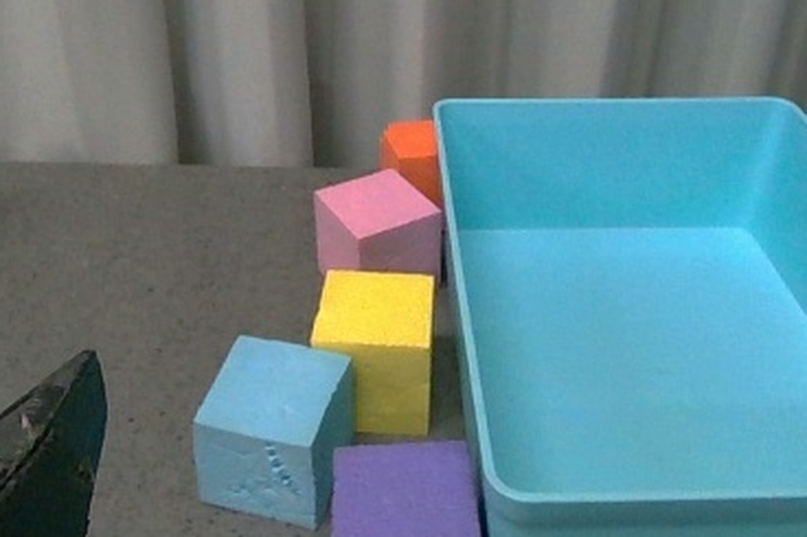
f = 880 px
how far left or right do the fingers have to go to be in line with the marked blue cube at column 273, row 419
Roughly is fine. Write numbers in words.
left: five centimetres
How far in front of the tool tip does the marked blue cube at column 273, row 419 sit along the gripper's axis, ignoring sideways offset? Roughly is fine. Write numbers in words.
twenty-one centimetres
